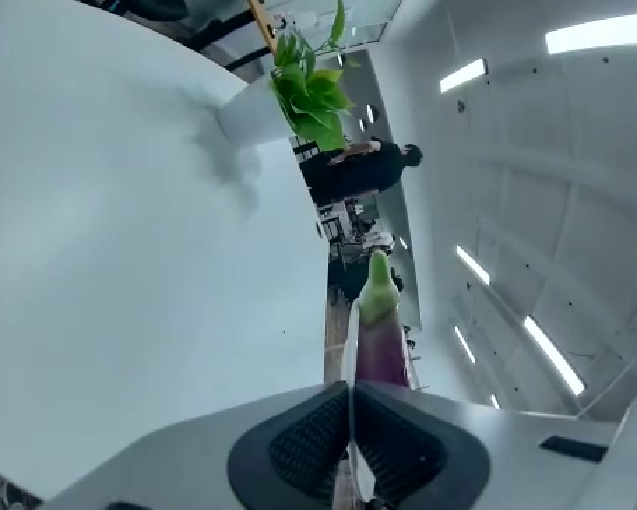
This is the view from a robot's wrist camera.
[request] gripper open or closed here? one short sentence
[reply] The gripper looks closed, with its fingers together.
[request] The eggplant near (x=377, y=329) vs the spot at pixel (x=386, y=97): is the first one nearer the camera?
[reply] Yes
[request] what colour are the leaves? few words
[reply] Bright green
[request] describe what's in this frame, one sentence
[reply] A sideways wrist-camera view of a gripper with a purple and green eggplant at its fingers, a white table with a potted plant, and a person standing in the room behind.
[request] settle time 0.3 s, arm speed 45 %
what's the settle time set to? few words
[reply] 0.3 s
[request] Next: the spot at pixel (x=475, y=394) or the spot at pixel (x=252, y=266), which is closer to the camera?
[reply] The spot at pixel (x=252, y=266)
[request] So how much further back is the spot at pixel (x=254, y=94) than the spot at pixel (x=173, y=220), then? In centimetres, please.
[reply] ~9 cm
